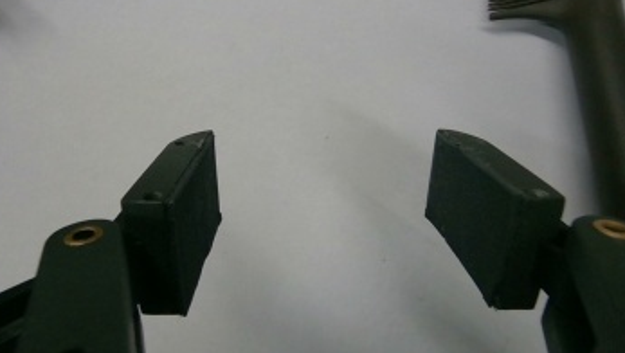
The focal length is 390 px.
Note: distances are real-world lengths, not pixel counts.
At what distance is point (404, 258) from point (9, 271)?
0.666 feet

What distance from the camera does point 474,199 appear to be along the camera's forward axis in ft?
0.29

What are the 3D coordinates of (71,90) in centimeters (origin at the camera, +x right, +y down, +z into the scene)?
(-15.4, -5.5, 24.1)

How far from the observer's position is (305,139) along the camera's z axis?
17.8cm

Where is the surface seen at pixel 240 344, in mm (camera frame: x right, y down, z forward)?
(-28, 66, 153)

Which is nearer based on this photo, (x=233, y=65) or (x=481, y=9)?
(x=481, y=9)

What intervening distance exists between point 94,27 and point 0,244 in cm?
15.0

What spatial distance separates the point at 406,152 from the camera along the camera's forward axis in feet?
0.53

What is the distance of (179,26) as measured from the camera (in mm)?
233

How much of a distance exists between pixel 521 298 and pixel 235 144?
0.458 ft

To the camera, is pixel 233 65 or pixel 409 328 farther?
pixel 233 65

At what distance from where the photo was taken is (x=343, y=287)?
0.15 m

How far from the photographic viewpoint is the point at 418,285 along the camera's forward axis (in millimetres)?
142

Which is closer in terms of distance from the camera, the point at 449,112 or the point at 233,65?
the point at 449,112

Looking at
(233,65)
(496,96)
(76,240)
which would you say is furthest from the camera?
(233,65)

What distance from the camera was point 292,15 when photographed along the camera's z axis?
0.21 m

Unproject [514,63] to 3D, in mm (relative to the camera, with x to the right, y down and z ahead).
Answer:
(83, -47, 163)

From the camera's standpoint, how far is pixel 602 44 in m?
0.14

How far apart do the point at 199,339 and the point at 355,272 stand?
6.9cm

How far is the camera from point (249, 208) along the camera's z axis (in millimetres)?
174

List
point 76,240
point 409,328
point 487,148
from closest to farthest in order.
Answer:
point 76,240
point 487,148
point 409,328

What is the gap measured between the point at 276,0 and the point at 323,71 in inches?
2.38

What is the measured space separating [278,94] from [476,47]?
9.2cm
